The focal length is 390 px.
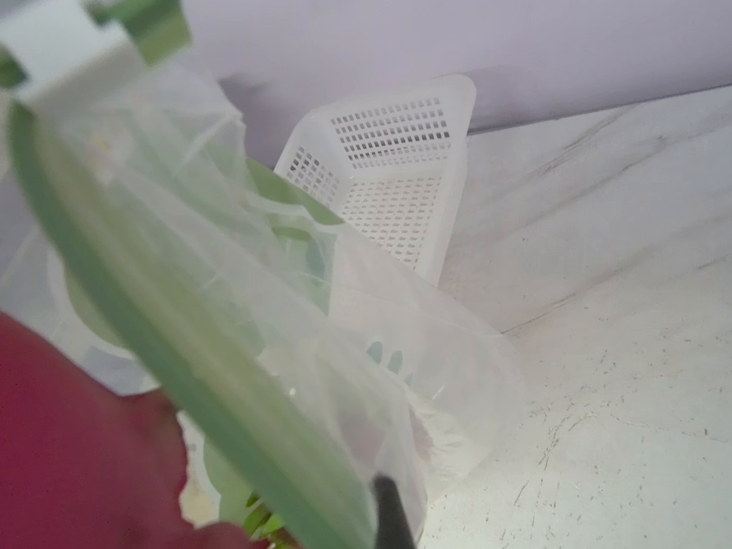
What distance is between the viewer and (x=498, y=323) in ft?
1.286

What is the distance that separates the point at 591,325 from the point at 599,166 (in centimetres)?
16.6

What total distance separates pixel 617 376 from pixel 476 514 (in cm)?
16.0

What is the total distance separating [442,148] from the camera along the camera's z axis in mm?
496

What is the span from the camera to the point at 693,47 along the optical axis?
14.90 inches

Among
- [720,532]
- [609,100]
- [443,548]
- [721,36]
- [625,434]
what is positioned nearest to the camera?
[720,532]

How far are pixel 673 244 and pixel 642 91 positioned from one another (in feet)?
0.613

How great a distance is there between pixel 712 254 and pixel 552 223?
5.15 inches

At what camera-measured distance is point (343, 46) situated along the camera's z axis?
49.6cm

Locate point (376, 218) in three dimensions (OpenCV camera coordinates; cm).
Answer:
(1.4, -7.1, 53.4)

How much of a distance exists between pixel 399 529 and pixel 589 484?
300mm

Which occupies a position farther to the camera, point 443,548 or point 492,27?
point 492,27

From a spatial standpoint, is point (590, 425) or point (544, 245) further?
point (544, 245)

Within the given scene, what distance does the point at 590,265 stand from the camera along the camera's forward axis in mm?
371

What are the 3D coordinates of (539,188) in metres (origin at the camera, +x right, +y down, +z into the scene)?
(0.193, -0.089, 0.435)

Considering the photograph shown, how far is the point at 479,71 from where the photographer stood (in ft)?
1.532

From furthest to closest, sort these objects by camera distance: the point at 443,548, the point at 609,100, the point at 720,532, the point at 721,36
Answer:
the point at 609,100, the point at 721,36, the point at 443,548, the point at 720,532

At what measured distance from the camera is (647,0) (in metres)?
0.359

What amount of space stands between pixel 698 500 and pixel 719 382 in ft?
0.266

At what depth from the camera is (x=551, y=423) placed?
0.331 metres

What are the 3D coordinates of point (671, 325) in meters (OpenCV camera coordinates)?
(0.252, 0.040, 0.318)

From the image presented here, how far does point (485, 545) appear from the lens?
12.44 inches

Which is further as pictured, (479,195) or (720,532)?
(479,195)
